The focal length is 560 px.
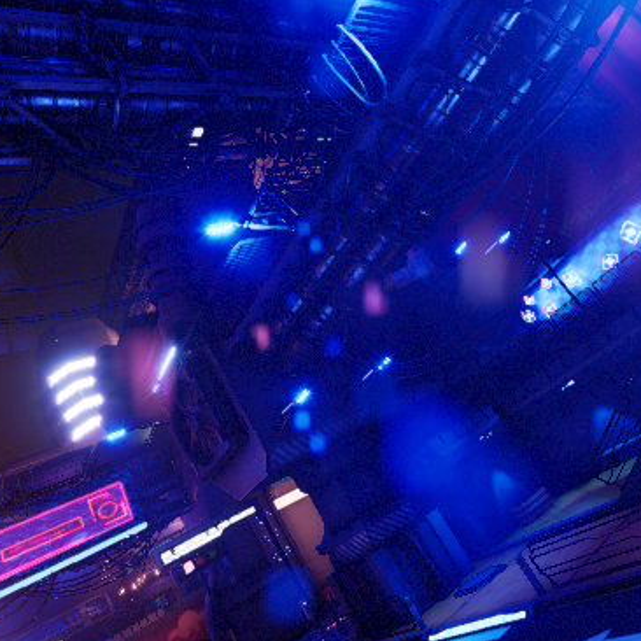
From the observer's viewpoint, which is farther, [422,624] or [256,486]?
[256,486]

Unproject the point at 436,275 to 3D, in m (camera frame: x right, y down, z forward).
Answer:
(6.81, -2.63, 33.01)

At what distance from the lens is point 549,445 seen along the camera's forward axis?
90.9 ft

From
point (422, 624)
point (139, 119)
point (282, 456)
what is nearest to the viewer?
point (139, 119)

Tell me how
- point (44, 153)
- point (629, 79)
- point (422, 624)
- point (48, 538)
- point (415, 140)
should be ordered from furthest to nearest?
point (48, 538) > point (629, 79) > point (422, 624) > point (415, 140) > point (44, 153)

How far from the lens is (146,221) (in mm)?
32059

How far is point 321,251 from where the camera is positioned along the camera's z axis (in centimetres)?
1805

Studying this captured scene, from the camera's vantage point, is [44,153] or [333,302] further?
[333,302]

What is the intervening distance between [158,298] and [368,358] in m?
12.0

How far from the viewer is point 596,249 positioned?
99.3 feet

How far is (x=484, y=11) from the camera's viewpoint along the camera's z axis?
13334 mm

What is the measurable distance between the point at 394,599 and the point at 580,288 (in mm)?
19839

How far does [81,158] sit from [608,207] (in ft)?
89.8

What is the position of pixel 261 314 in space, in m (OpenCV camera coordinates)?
(-2.26, -0.24, 21.44)

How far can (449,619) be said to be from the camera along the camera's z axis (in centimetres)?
1807

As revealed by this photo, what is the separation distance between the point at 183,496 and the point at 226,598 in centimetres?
759

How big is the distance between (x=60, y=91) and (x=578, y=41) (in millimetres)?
11446

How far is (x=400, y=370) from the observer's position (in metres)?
28.3

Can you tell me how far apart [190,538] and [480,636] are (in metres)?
13.0

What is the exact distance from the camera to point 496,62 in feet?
45.8

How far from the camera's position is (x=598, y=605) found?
41.6 feet

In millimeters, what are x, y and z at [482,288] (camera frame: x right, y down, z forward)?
(9873, -1986, 34449)

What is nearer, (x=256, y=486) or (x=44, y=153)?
(x=44, y=153)
